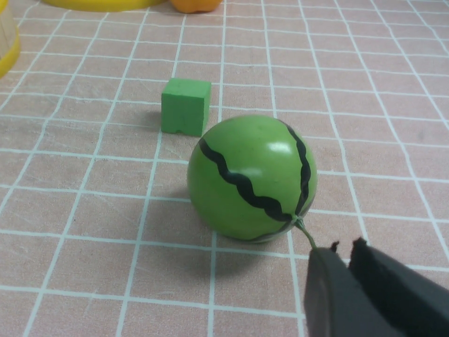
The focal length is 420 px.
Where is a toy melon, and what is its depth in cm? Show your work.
Location: (251, 173)
Endpoints: (187, 175), (317, 181)
Size in pixels = sqrt((317 - 187)^2 + (181 - 175)^2) = 130 px
Physical size ≈ 7.4 cm
Depth = focal length * physical size / size in pixels = 420 * 7.4 / 130 = 23.9 cm
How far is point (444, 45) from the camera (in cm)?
48.1
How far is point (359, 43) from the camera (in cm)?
48.2
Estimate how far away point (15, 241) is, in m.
0.27
